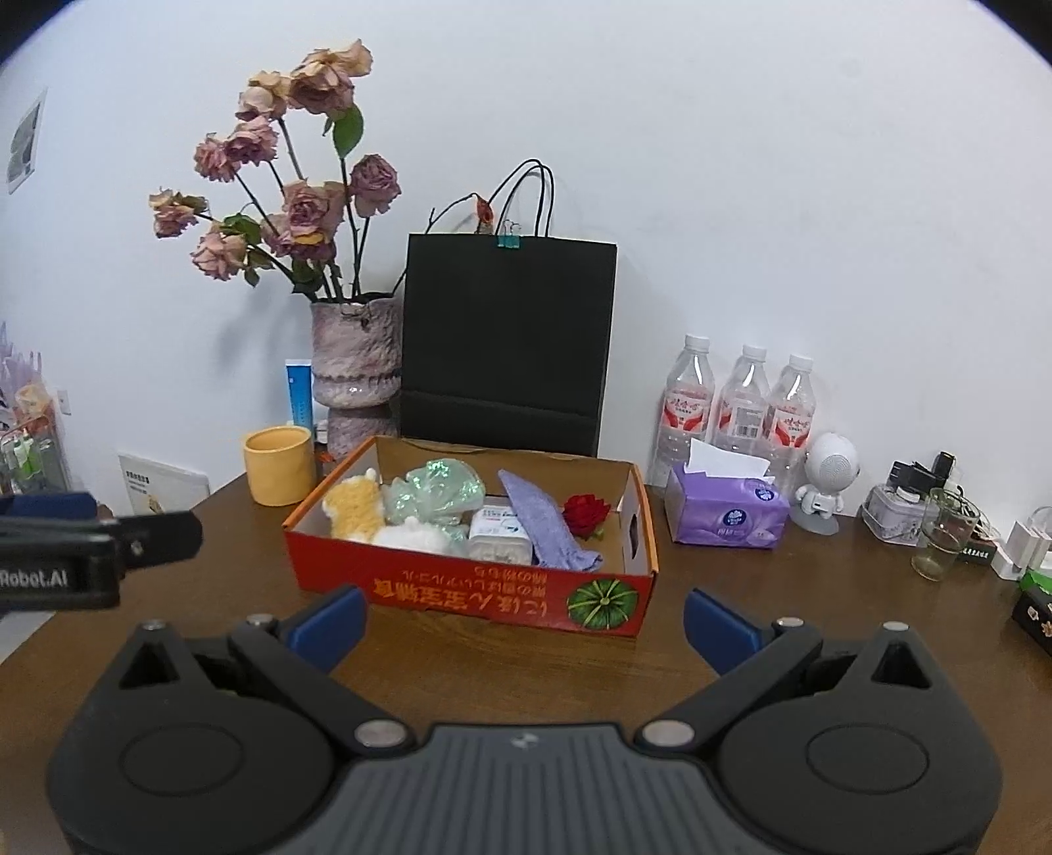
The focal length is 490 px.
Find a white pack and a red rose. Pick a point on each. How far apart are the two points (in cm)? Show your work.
White pack: at (502, 538), depth ~ 46.5 cm
Red rose: at (586, 515), depth ~ 53.8 cm
Gap across the image ~ 9.1 cm
Depth gap = 53.8 - 46.5 = 7.3 cm
Distance = sqrt(gap across the image**2 + depth gap**2) = sqrt(9.1**2 + 7.3**2) = 11.7 cm
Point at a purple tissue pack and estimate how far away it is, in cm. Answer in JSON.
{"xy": [724, 517], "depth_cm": 52.9}
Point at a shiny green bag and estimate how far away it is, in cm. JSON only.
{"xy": [438, 497], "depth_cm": 46.6}
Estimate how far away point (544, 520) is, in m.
0.482
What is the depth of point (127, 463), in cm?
101.4
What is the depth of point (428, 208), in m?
0.618
